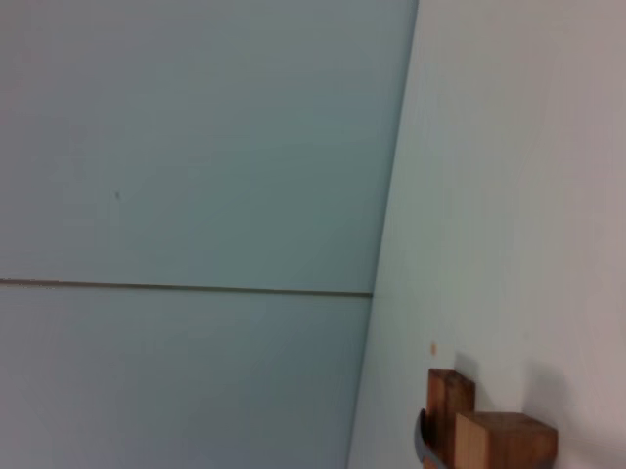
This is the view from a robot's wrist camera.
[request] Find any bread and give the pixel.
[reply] Not in frame.
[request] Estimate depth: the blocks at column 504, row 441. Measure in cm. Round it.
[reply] 22
